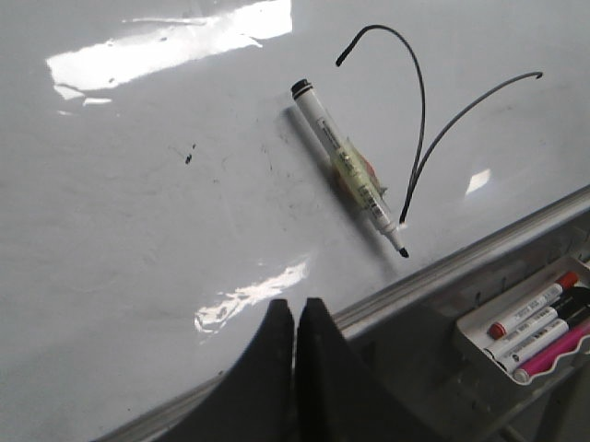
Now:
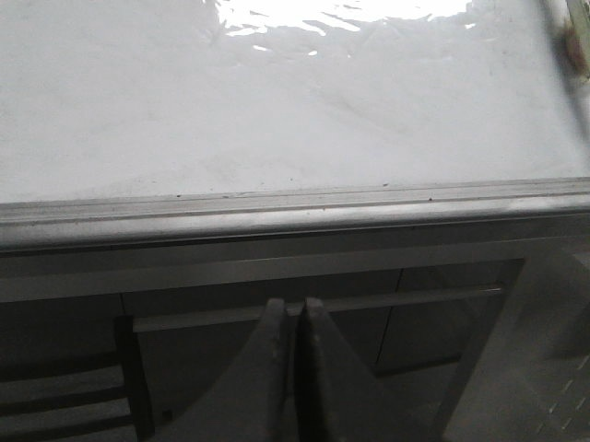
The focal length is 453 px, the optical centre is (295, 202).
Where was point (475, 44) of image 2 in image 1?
[264, 208]
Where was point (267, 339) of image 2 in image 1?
on the gripper
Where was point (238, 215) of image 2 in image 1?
out of view
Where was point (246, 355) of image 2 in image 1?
on the gripper
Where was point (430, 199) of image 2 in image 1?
hidden
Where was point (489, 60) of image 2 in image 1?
[280, 217]
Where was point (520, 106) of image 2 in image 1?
[316, 247]
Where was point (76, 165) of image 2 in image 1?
out of view
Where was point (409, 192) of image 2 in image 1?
hidden
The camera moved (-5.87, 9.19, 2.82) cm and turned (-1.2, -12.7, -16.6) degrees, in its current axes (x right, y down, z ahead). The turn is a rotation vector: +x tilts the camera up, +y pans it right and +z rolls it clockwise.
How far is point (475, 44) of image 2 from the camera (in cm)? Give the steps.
Match in image 1: (264, 208)
Lens distortion: small
With the camera's turn undone = (264, 208) rotated by (1.2, 12.7, 16.6) degrees = (365, 204)
Disparity in y = 204 - 44 = 160 px
Pixels from centre = 204 - 202 = 2 px
Depth = (focal length * move down - pixels from centre * move ahead) / disparity = (453 * 9.19 - 2 * 2.82) / 160 = (4163.07 - 5.64) / 160 = 4157.43 / 160 = 26.0 cm
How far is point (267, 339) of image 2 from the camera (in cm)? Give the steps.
Match in image 1: it moves with the camera, so can't triangulate
Depth ≈ 9.0 cm
